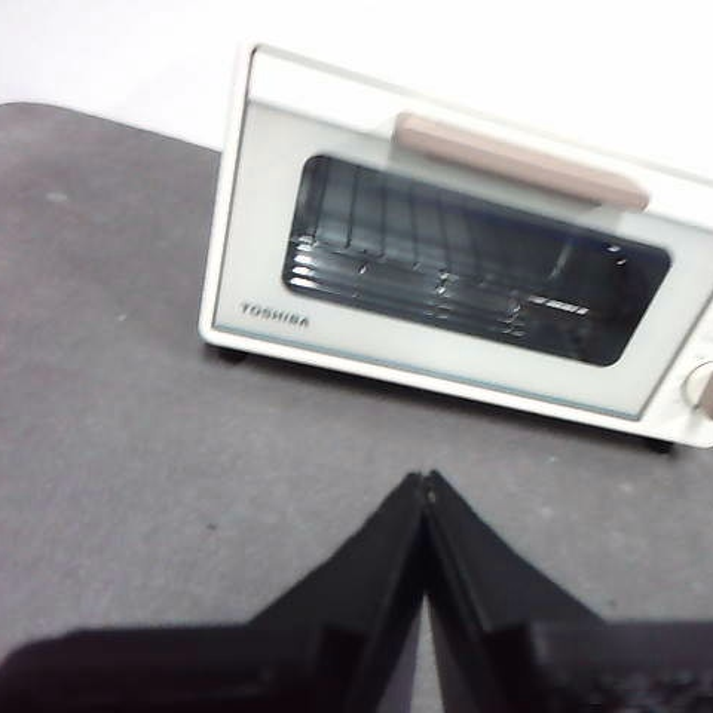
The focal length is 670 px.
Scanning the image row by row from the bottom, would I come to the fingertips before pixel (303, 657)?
No.
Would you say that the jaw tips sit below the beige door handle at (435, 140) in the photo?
Yes.
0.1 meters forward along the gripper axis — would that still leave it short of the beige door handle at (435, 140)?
Yes.
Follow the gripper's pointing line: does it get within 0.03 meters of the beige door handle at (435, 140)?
No.
